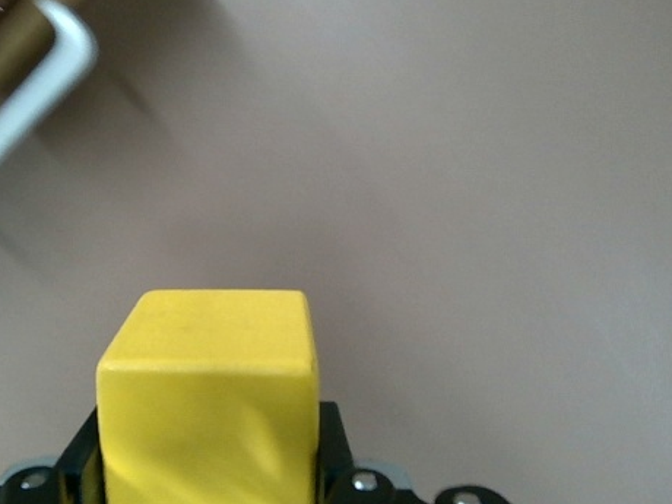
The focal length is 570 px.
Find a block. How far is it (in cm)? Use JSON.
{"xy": [206, 382], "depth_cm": 14.2}
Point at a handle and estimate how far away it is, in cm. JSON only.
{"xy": [70, 57], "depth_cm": 29.3}
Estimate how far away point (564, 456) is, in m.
0.452
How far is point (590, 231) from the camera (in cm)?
41.8
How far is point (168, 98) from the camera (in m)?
0.440
